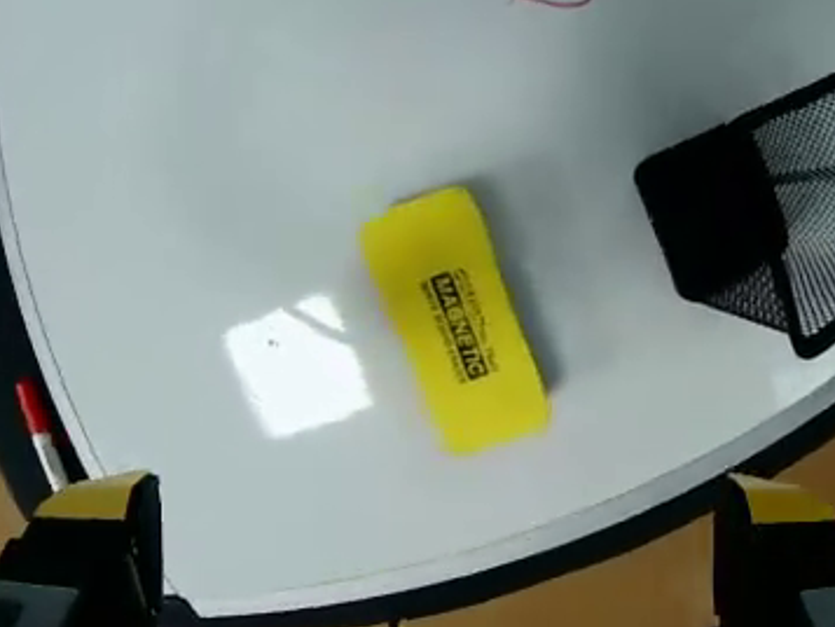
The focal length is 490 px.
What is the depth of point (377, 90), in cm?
21.7
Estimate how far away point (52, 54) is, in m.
0.221
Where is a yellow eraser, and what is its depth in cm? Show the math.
Location: (429, 253)
Endpoints: (411, 202), (497, 442)
Size in the image = sqrt((497 - 411)^2 + (442 - 202)^2) = 255 px
Real size ≈ 10.7 cm
Distance from the camera = focal length * real size / size in the image = 490 * 10.7 / 255 = 20.6 cm
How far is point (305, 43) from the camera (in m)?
0.216
